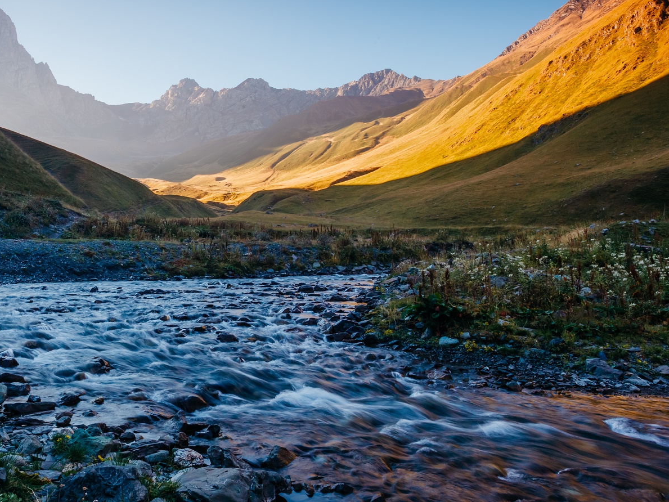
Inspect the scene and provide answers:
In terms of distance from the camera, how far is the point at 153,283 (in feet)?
71.1

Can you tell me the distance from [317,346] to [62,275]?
51.8ft

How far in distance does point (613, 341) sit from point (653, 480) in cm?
544

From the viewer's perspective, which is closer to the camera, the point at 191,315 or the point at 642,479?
the point at 642,479

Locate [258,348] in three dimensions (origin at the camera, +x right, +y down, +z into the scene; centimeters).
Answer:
(-220, 266, 1243)

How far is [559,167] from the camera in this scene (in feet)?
254

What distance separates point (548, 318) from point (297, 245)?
72.2ft

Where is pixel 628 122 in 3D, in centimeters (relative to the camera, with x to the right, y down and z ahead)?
(5148, -2333, 8379)

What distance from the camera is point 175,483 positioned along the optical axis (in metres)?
4.89

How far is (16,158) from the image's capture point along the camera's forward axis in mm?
50985

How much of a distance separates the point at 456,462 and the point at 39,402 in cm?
664

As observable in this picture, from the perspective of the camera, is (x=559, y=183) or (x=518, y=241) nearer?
(x=518, y=241)

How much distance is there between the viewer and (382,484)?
6.49 metres

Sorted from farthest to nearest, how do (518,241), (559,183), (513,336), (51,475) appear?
(559,183) > (518,241) > (513,336) > (51,475)

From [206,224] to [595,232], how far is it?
3274 cm

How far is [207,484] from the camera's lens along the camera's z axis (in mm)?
4951

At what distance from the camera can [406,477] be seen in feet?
22.2

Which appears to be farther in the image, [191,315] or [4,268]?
[4,268]

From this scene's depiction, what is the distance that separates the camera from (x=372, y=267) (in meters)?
31.1

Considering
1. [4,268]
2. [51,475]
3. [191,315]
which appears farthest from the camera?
[4,268]

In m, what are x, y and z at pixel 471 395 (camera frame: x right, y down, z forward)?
(2.76, 2.96, 10.01)

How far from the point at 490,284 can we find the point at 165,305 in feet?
38.6

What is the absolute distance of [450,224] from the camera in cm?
6069
